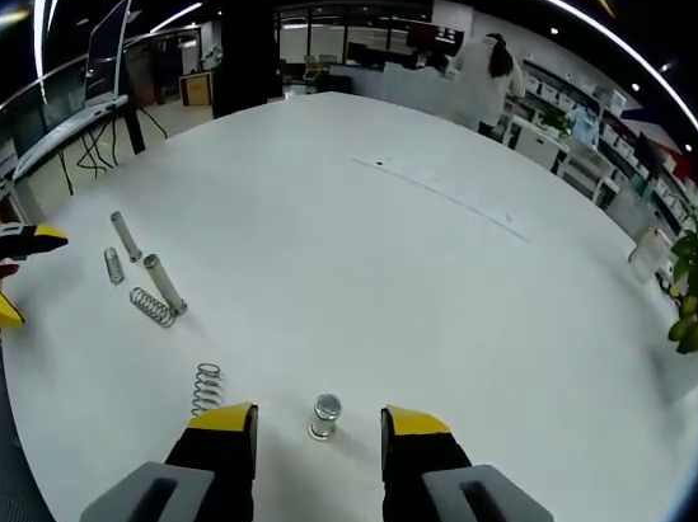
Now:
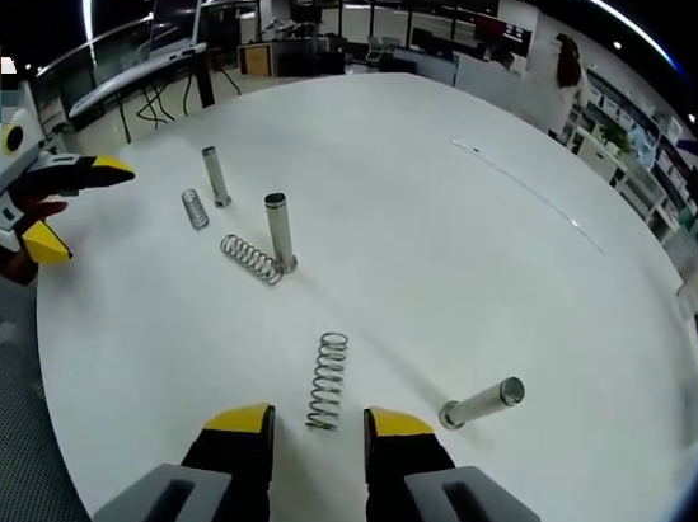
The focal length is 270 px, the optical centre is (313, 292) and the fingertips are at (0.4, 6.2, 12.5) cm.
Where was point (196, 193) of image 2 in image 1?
[115, 251]
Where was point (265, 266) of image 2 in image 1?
[161, 312]
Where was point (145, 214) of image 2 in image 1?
[79, 270]
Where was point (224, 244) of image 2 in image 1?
[131, 296]
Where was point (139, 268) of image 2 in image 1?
[76, 322]
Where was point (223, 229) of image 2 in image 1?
[134, 282]
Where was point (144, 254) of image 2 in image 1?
[79, 309]
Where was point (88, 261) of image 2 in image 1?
[38, 318]
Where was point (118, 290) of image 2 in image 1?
[63, 342]
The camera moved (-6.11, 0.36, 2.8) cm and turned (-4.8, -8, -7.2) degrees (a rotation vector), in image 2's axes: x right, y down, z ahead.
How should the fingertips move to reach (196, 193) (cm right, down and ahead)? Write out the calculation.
In image 1: (115, 251)
Lens distortion: too large to triangulate
Depth by eye ≈ 22.8 cm
Right of the camera ≈ -11.2 cm
Down from the camera ≈ -9.5 cm
Offset = (right, down, depth) - fingertips = (-11.2, -9.5, 22.8) - (0.4, 6.2, 12.5) = (-11.6, -15.7, 10.3) cm
Between the fingers? no
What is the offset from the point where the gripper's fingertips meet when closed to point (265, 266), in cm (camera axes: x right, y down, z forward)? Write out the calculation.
In image 1: (161, 312)
Lens distortion: too large to triangulate
Depth by eye ≈ 17.9 cm
Right of the camera = (x - centre x) * depth / focal length = (265 - 313) * 17.9 / 270 = -3.2 cm
Down from the camera = (y - centre y) * depth / focal length = (266 - 292) * 17.9 / 270 = -1.7 cm
Offset = (right, down, depth) - fingertips = (-3.2, -1.7, 17.9) - (0.4, 6.2, 12.5) = (-3.6, -7.9, 5.4) cm
Between the fingers? no
